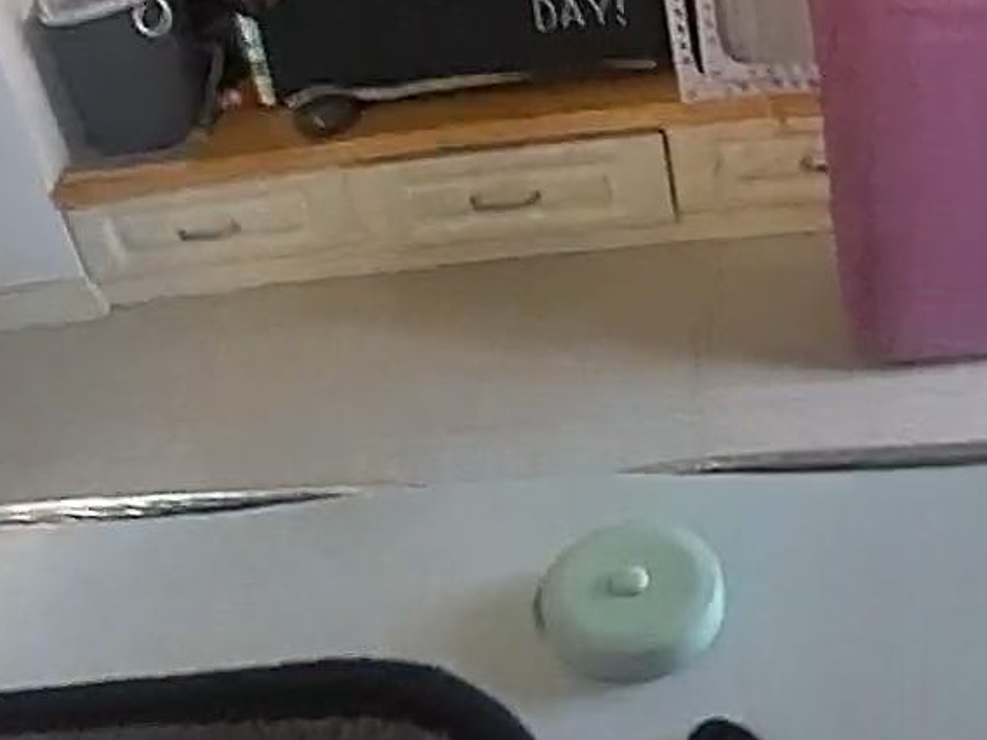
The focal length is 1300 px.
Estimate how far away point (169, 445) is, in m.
1.793
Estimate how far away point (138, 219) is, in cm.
200.3
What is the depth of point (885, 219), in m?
1.537
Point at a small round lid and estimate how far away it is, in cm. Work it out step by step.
Location: (629, 601)
Edge pixels: (537, 602), (723, 602)
Size in the image = 723 - 537 = 186 px
True size ≈ 5.2 cm
Distance from the camera = focal length × true size / size in the image = 1300 × 5.2 / 186 = 36.3 cm
